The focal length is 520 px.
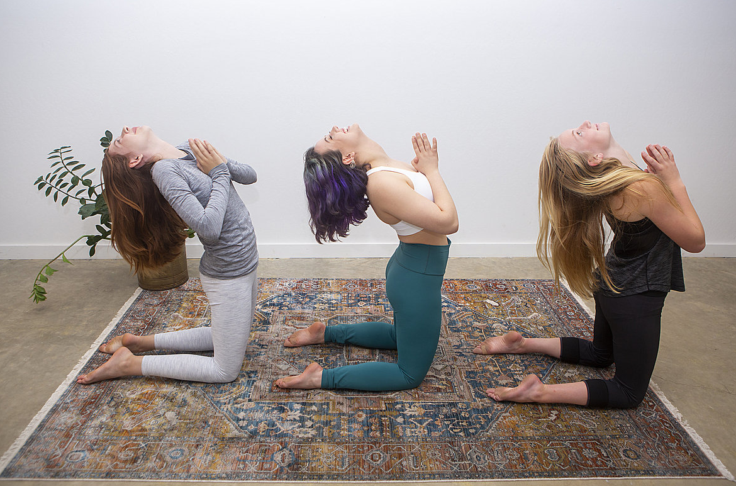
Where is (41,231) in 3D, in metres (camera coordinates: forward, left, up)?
(3.49, 2.18, 0.08)

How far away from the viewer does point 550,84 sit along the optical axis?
3292 millimetres

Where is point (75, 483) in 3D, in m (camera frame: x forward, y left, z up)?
(1.68, 0.94, -0.78)

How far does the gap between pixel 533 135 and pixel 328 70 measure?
1.38 metres

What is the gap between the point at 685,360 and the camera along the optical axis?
2.41 meters

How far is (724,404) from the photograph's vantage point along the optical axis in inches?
83.2

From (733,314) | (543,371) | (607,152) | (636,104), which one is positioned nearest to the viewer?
(607,152)

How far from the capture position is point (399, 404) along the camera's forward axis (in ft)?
6.77

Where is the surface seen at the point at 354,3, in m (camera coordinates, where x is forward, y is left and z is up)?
(3.13, 0.08, 1.43)

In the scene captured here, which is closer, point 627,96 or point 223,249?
point 223,249

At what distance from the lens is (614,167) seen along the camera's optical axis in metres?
1.85

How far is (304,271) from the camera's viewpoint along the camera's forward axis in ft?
11.1

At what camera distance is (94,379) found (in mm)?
2151

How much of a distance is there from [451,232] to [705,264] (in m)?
2.65

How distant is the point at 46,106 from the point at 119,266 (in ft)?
3.51

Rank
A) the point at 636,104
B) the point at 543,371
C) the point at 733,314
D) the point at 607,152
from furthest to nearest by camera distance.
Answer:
the point at 636,104, the point at 733,314, the point at 543,371, the point at 607,152

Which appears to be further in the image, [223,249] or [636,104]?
[636,104]

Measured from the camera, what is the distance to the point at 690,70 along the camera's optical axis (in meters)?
3.28

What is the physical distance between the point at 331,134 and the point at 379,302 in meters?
1.23

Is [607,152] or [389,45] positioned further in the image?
[389,45]

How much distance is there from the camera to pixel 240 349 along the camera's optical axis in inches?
82.5

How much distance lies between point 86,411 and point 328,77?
7.37 feet

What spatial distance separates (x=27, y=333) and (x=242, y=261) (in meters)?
1.34
